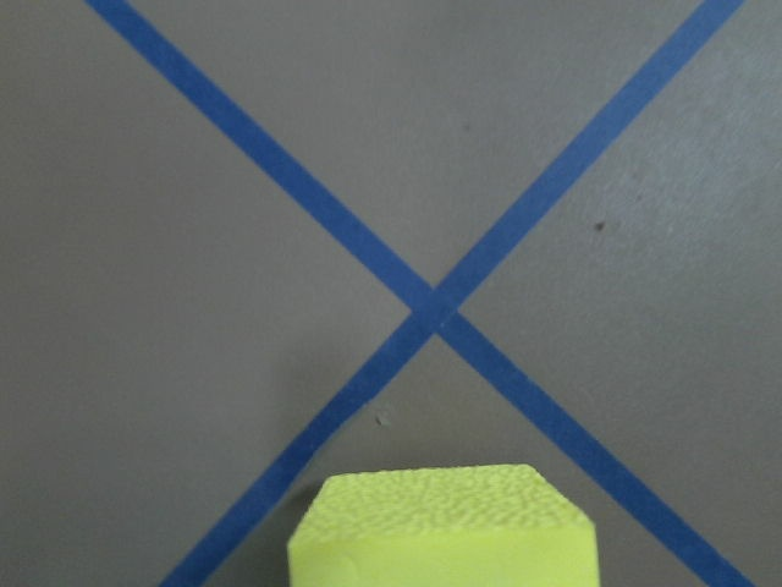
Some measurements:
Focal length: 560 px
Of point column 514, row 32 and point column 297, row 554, point column 514, row 32 is lower.
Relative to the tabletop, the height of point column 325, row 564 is 7.2 cm.
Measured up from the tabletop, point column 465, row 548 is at 7.1 cm.
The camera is 18.4 cm above the tabletop.
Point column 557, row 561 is 7.1 cm above the tabletop.
